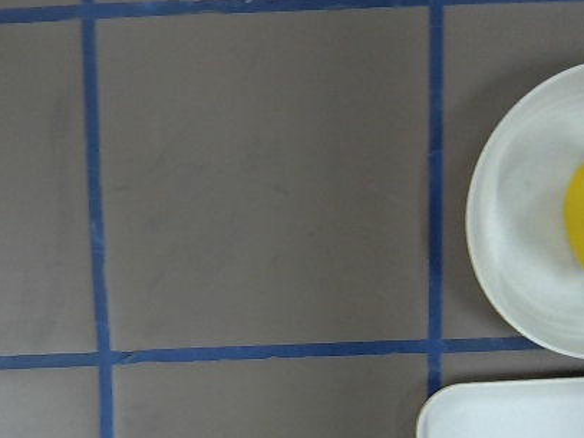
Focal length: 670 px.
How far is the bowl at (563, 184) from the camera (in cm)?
44.4
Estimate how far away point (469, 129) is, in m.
0.461
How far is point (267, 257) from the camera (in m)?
0.474
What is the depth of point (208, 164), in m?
0.465
